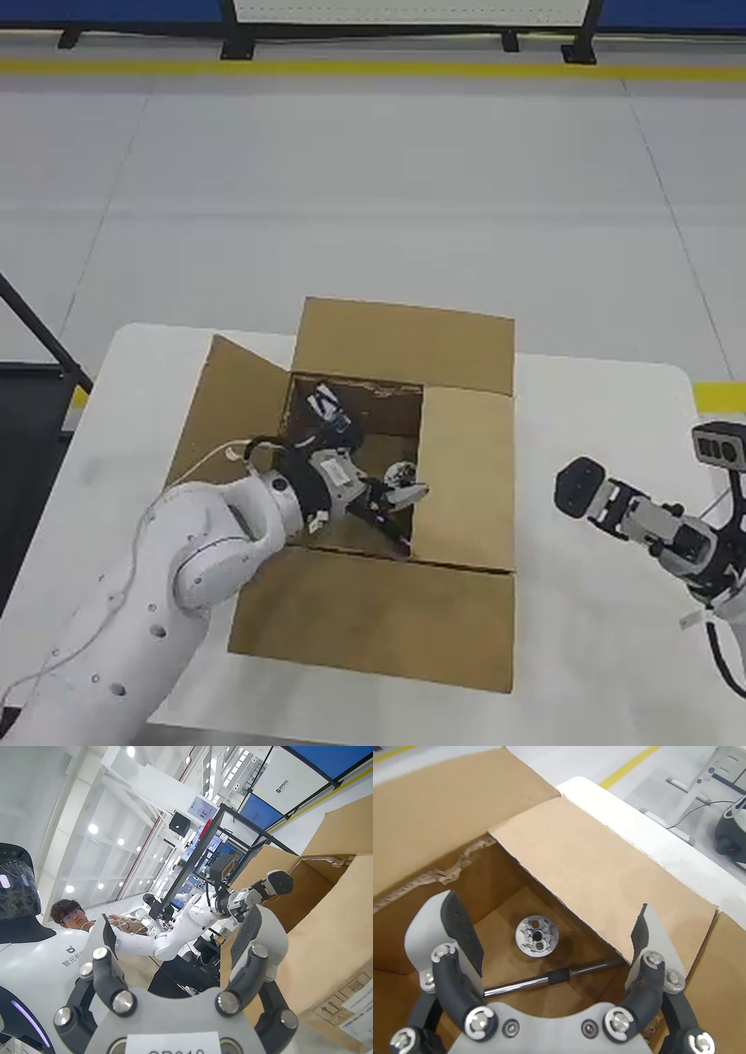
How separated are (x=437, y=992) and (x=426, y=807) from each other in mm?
209

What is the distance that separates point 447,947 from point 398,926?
0.501ft

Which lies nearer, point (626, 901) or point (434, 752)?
point (626, 901)

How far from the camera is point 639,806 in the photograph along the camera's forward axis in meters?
1.59

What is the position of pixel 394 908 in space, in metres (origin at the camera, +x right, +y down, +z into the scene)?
(-0.153, 0.008, 0.162)

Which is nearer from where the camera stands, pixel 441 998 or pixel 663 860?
pixel 441 998

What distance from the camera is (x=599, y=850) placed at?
209 millimetres

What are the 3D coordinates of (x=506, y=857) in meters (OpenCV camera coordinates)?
(-0.070, -0.056, 0.244)

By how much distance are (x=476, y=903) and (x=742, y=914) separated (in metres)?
0.56

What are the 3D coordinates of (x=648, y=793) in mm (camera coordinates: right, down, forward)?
(818, -976, 1705)

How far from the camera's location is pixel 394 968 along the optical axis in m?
0.21

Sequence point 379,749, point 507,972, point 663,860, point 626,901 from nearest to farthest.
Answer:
point 626,901, point 507,972, point 663,860, point 379,749

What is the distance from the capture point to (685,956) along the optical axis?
17.1cm

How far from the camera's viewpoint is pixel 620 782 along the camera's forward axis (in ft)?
5.71

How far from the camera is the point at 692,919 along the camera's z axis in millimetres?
189

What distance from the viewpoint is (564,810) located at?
23.1 centimetres

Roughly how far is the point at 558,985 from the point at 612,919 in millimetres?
165

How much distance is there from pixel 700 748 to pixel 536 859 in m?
3.84

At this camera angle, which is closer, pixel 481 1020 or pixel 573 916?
pixel 481 1020

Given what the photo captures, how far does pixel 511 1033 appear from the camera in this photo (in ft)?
0.20

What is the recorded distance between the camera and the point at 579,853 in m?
0.20

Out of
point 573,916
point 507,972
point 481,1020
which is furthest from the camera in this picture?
point 573,916

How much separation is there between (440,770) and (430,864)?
0.454ft
